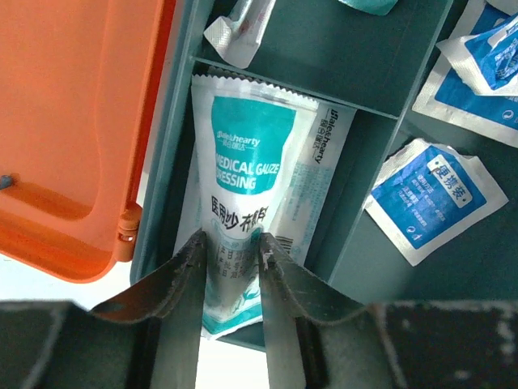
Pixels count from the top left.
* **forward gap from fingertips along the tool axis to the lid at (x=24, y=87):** 6 cm
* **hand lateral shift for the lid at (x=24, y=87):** Left: 10 cm
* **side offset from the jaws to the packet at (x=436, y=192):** Right: 9 cm
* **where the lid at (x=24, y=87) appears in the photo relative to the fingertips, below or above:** Above
